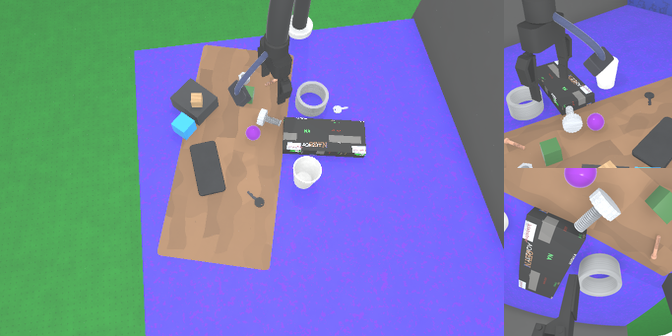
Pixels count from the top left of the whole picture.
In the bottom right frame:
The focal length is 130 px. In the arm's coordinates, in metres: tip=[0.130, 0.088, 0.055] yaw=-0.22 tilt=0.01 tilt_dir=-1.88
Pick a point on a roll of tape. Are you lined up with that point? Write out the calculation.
Roll of tape: pixel (599, 267)
Going straight down, the gripper lands at: (613, 219)
Gap right in the image ≈ -0.023 m
Gap up in the image ≈ -0.077 m
Image right, in the arm's axes = (cos(yaw), sin(yaw)) = (cos(-0.22), sin(-0.22)) = (0.976, -0.218)
Image up, in the arm's axes = (-sin(yaw), cos(yaw)) = (0.218, 0.976)
Move = gap right × image right + gap up × image up = -0.023 × (0.976, -0.218) + (-0.077) × (0.218, 0.976) = (-0.039, -0.070) m
Target = tip + move = (0.130, 0.088) + (-0.039, -0.070) = (0.091, 0.018) m
Distance to move = √((-0.039)² + (-0.070)²) = 0.080 m
Lined up (within 0.02 m)? 0.080 ≥ 0.02, so no
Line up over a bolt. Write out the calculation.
Bolt: pixel (602, 208)
Going straight down, the gripper lands at: (613, 219)
Gap right in the image ≈ -0.021 m
Gap up in the image ≈ 0.039 m
Image right, in the arm's axes = (cos(yaw), sin(yaw)) = (cos(-0.22), sin(-0.22)) = (0.976, -0.218)
Image up, in the arm's axes = (-sin(yaw), cos(yaw)) = (0.218, 0.976)
Move = gap right × image right + gap up × image up = -0.021 × (0.976, -0.218) + 0.039 × (0.218, 0.976) = (-0.012, 0.043) m
Target = tip + move = (0.130, 0.088) + (-0.012, 0.043) = (0.118, 0.131) m
Distance to move = √((-0.012)² + 0.043²) = 0.045 m
Lined up before the move (within 0.02 m)? 0.045 ≥ 0.02, so no
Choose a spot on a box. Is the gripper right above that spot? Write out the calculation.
Box: pixel (547, 251)
Going straight down, the gripper lands at: (613, 219)
Gap right in the image ≈ -0.117 m
Gap up in the image ≈ -0.046 m
Image right, in the arm's axes = (cos(yaw), sin(yaw)) = (cos(-0.22), sin(-0.22)) = (0.976, -0.218)
Image up, in the arm's axes = (-sin(yaw), cos(yaw)) = (0.218, 0.976)
Move = gap right × image right + gap up × image up = -0.117 × (0.976, -0.218) + (-0.046) × (0.218, 0.976) = (-0.124, -0.019) m
Target = tip + move = (0.130, 0.088) + (-0.124, -0.019) = (0.006, 0.069) m
Distance to move = √((-0.124)² + (-0.019)²) = 0.125 m
Lined up (within 0.02 m)? 0.125 ≥ 0.02, so no
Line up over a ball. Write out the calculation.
Ball: pixel (580, 176)
Going straight down, the gripper lands at: (613, 219)
Gap right in the image ≈ -0.047 m
Gap up in the image ≈ 0.079 m
Image right, in the arm's axes = (cos(yaw), sin(yaw)) = (cos(-0.22), sin(-0.22)) = (0.976, -0.218)
Image up, in the arm's axes = (-sin(yaw), cos(yaw)) = (0.218, 0.976)
Move = gap right × image right + gap up × image up = -0.047 × (0.976, -0.218) + 0.079 × (0.218, 0.976) = (-0.029, 0.087) m
Target = tip + move = (0.130, 0.088) + (-0.029, 0.087) = (0.101, 0.175) m
Distance to move = √((-0.029)² + 0.087²) = 0.092 m
Lined up before the move (within 0.02 m)? 0.092 ≥ 0.02, so no
